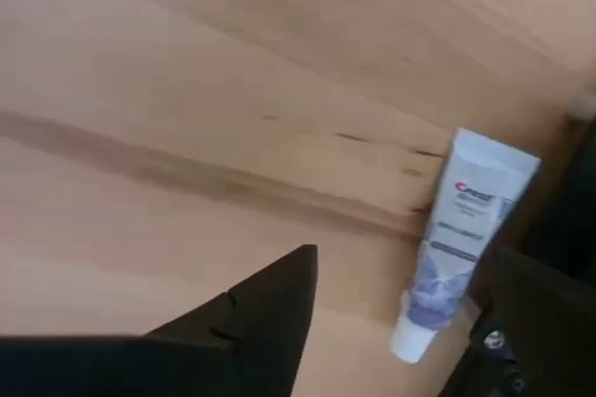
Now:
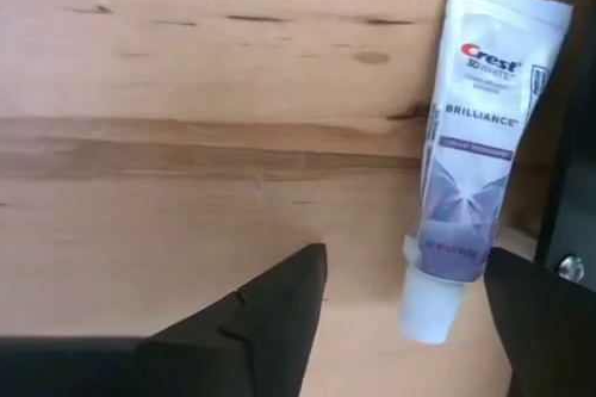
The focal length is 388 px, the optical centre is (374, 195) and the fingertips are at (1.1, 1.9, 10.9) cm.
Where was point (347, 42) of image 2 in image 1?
[401, 160]
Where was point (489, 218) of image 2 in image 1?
[455, 294]
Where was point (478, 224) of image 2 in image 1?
[448, 297]
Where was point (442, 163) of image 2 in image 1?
[431, 258]
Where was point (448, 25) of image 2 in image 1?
[449, 168]
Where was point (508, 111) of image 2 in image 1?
[479, 229]
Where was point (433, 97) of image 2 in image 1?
[433, 212]
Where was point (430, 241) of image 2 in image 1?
[417, 303]
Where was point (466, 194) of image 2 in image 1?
[442, 279]
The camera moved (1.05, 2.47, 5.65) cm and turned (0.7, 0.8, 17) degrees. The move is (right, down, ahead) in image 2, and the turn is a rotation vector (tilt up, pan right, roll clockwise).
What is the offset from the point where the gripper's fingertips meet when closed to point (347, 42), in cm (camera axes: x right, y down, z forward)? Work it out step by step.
Match in image 1: (401, 160)
Lens distortion: small
Without the rotation = (401, 160) rotated by (-0.7, -0.8, -17) degrees = (385, 159)
Disparity in y = 159 - 42 = 117 px
Pixels from centre = 159 - 195 = -36 px
Depth = (focal length * move down - pixels from centre * move ahead) / disparity = (388 * 2.47 - (-36) * 5.65) / 117 = (958.36 - (-203.4)) / 117 = 1161.76 / 117 = 9.9 cm
Right of the camera = (x - centre x) * depth / focal length = (347 - 374) * 9.9 / 388 = -0.7 cm
Down from the camera = (y - centre y) * depth / focal length = (42 - 195) * 9.9 / 388 = -3.9 cm
From the fingertips = (right, down, depth) - fingertips = (-0.7, -3.9, 9.9) - (1.1, 1.9, 10.9) = (-1.8, -5.8, -1.0) cm
Between the fingers? no
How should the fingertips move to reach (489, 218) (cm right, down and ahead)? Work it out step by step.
Match in image 1: (455, 294)
Lens distortion: small
Without the rotation = (455, 294) rotated by (-0.7, -0.8, -17) degrees = (476, 271)
Disparity in y = 271 - 218 = 53 px
Pixels from centre = 271 - 195 = 76 px
Depth = (focal length * move down - pixels from centre * move ahead) / disparity = (388 * 2.47 - 76 * 5.65) / 53 = (958.36 - 429.4) / 53 = 528.96 / 53 = 10.0 cm
Right of the camera = (x - centre x) * depth / focal length = (489 - 374) * 10.0 / 388 = 3.0 cm
Down from the camera = (y - centre y) * depth / focal length = (218 - 195) * 10.0 / 388 = 0.6 cm
From the fingertips = (right, down, depth) - fingertips = (3.0, 0.6, 10.0) - (1.1, 1.9, 10.9) = (1.9, -1.3, -0.9) cm
Between the fingers? maybe
